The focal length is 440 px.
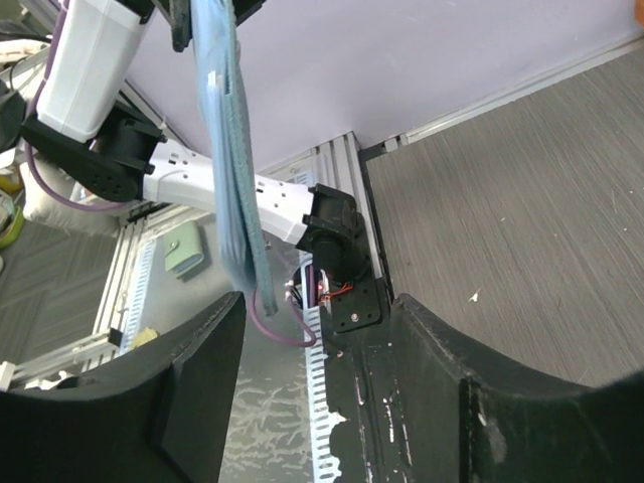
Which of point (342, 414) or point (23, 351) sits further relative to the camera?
point (23, 351)

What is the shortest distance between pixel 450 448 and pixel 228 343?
68 millimetres

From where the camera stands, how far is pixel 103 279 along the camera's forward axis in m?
2.40

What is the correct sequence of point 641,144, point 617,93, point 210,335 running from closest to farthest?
point 210,335 → point 641,144 → point 617,93

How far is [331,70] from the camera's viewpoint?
2.432ft

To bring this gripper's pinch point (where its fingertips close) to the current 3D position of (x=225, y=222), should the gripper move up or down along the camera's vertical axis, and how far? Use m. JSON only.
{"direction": "up", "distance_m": 0.025}

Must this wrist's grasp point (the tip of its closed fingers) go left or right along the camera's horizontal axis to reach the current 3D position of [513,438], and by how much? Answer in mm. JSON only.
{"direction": "right", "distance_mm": 26}

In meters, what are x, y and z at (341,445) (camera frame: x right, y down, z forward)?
(0.023, 0.240, 0.506)

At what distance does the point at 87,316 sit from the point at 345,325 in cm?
212.6

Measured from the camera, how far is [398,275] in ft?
2.00

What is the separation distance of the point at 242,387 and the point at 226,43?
571mm

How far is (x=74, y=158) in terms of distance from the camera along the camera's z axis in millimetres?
444

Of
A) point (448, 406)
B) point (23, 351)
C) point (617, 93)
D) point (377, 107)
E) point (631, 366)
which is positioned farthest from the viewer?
point (23, 351)

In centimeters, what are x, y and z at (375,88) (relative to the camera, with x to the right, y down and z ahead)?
(9.5, -27.1, 77.2)

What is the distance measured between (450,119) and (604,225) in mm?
340

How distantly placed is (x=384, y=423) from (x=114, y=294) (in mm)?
635

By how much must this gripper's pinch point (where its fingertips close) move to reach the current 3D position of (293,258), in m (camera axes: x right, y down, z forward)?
(-0.044, 0.008, 0.567)

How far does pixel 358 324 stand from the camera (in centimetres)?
58.3

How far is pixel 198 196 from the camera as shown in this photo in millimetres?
500

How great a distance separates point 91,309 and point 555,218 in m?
2.34

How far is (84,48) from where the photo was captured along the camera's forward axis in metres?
0.37

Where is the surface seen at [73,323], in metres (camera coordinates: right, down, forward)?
(-1.312, 0.435, 2.287)

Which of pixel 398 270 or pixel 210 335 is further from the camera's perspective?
pixel 398 270

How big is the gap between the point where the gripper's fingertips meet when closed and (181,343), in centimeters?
6.1

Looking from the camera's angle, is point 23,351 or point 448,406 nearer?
point 448,406

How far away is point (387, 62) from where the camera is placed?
0.74 meters

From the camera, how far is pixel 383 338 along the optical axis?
0.56m
